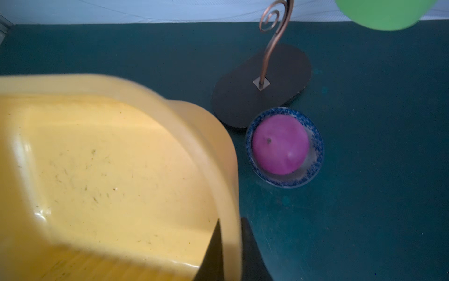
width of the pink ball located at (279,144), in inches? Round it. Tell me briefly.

The true width of the pink ball located at (279,144) is 3 in.

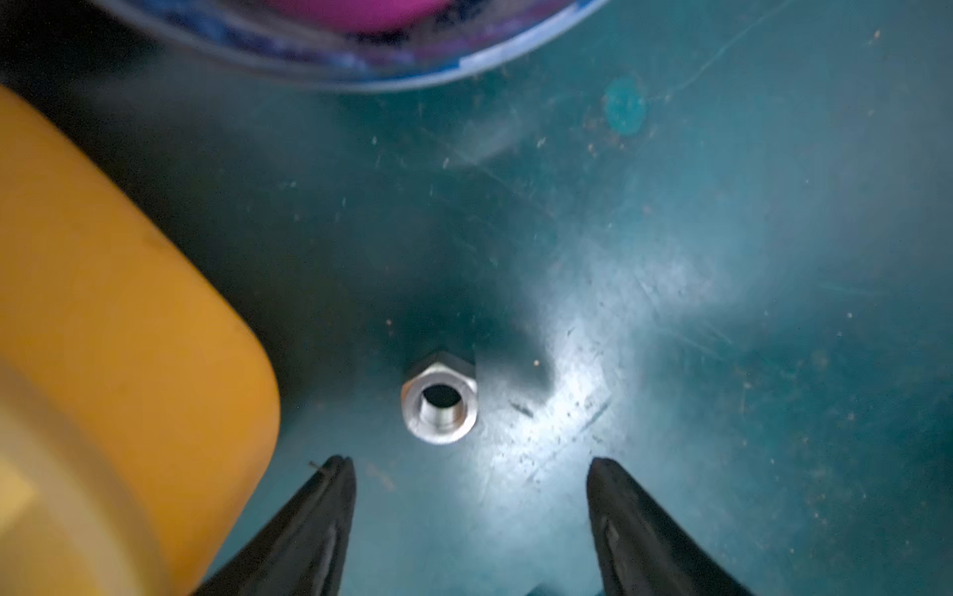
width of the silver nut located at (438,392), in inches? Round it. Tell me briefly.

The true width of the silver nut located at (438,392) is 1 in.

